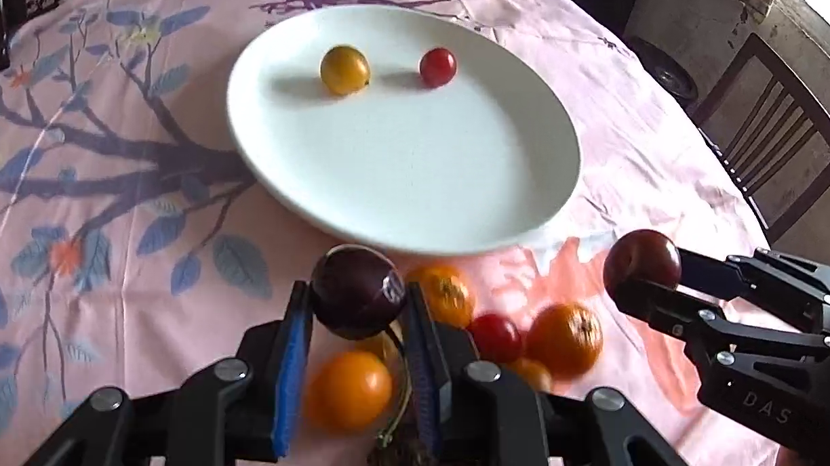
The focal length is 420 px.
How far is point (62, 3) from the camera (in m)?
0.379
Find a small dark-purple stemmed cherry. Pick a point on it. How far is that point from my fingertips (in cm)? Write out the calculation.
Where the fingertips would meet: at (354, 294), depth ≈ 13.1 cm
Small dark-purple stemmed cherry: at (359, 292), depth ≈ 10.7 cm
Ahead = object depth - fingertip depth = 10.7 - 13.1 = -2.4 cm
Right of the fingertips ≈ 0.1 cm
Down from the fingertips ≈ -0.7 cm
Straight-line distance = √(ahead² + right² + down²) = √((-2.4)² + 0.1² + (-0.7)²) = 2.5 cm
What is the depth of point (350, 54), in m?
0.290
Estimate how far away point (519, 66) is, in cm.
33.5
